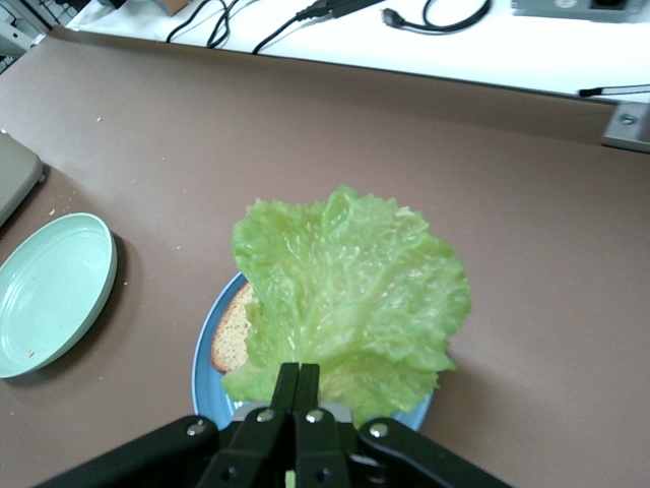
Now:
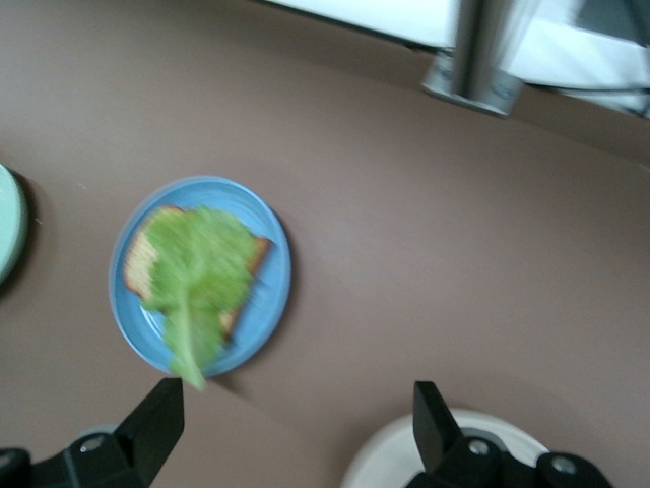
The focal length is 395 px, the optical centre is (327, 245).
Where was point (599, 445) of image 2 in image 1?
out of view
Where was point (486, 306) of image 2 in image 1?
out of view
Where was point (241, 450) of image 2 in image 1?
out of view
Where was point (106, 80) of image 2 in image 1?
[216, 150]
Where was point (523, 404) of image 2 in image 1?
out of view
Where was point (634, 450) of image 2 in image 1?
out of view
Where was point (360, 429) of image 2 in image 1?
out of view
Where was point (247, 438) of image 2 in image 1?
out of view
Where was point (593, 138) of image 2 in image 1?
out of view
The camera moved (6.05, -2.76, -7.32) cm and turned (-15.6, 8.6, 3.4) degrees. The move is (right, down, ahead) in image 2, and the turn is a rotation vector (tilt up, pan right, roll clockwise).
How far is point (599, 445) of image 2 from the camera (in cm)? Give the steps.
Same point in image 1: out of view, so can't triangulate
Depth: about 29.6 cm
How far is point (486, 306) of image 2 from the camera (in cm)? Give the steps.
Same point in image 1: out of view, so can't triangulate
Depth: about 33.7 cm
